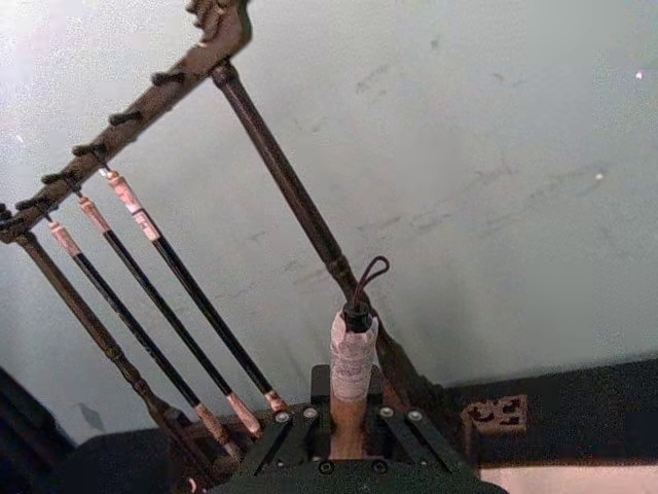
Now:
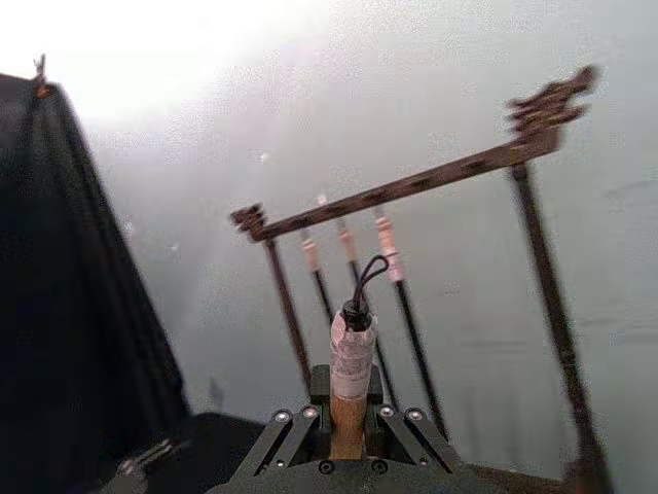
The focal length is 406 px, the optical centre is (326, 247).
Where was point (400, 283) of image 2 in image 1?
[162, 240]
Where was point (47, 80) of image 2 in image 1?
out of view
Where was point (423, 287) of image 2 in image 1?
[234, 237]
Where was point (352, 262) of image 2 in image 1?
[108, 233]
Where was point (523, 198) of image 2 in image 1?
[235, 105]
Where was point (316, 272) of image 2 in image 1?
[79, 255]
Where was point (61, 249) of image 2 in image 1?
out of view
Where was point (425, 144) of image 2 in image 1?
hidden
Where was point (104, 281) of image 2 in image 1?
out of view
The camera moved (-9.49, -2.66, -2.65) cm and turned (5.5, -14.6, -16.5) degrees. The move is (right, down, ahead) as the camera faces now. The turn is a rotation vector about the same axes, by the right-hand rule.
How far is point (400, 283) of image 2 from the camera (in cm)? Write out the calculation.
In image 1: (162, 240)
Lens distortion: small
With the camera's turn undone = (162, 240) rotated by (-5.5, 14.6, 16.5) degrees = (275, 249)
Shift in x = 275 - 400 = -125 px
Pixels from centre = 275 - 326 = -51 px
Depth = (focal length × move right - pixels from centre × move ahead) / shift = (406 × (-9.49) - (-51) × (-2.65)) / (-125) = (-3852.94 - 135.15) / (-125) = -3988.09 / (-125) = 31.9 cm
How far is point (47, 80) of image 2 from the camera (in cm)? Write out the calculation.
In image 1: out of view, so can't triangulate
Depth ≈ 95.2 cm
